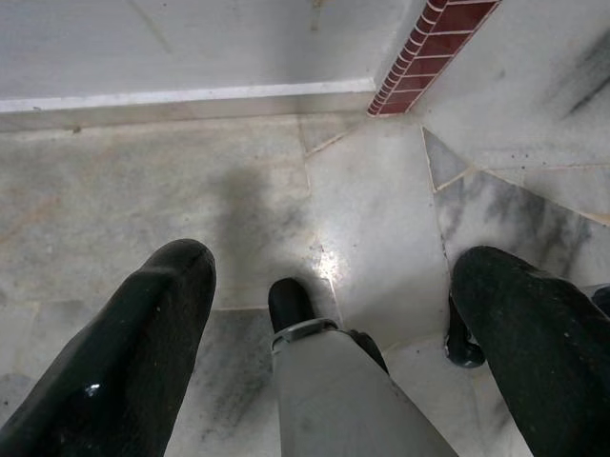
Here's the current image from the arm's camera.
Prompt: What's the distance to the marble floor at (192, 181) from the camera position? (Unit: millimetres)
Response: About 649mm.

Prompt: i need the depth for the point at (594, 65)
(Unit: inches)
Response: About 26.7in.

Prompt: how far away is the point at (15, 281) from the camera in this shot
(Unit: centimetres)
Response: About 63.3cm.

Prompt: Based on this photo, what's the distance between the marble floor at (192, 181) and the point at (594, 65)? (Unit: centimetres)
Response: About 73.0cm.

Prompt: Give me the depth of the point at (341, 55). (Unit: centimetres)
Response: About 47.9cm.

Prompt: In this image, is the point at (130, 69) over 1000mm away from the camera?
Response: No.

